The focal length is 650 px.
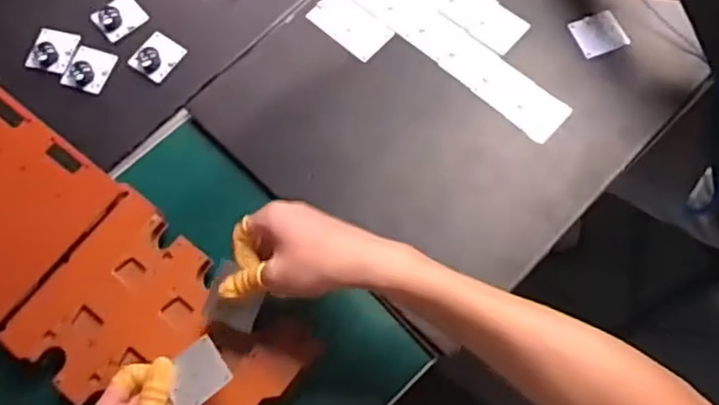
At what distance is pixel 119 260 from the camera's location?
0.590m

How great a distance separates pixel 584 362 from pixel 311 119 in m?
0.355

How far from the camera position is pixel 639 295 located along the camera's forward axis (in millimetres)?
1014

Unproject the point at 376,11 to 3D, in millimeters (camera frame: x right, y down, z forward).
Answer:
(18, -201, 678)

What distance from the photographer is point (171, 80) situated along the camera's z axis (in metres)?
0.684

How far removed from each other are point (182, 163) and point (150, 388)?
23.3cm

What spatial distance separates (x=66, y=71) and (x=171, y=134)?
13.7 centimetres

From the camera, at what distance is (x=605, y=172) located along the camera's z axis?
59.1 centimetres

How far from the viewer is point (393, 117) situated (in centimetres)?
64.2

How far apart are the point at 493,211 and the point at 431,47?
0.187 m

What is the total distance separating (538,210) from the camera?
0.584 metres

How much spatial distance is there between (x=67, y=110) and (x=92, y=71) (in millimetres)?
48

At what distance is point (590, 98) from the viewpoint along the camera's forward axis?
62.8 centimetres

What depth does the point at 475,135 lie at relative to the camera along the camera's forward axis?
0.619 meters

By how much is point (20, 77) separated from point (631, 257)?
0.884 meters

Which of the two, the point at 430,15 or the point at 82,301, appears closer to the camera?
the point at 82,301

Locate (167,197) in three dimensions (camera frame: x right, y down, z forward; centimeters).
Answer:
(-18.2, -0.5, 63.0)

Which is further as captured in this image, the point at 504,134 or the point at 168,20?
the point at 168,20

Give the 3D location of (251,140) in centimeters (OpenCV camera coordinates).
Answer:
(-10.8, -6.3, 66.0)

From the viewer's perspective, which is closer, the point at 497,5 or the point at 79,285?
the point at 79,285

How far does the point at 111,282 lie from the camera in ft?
1.908
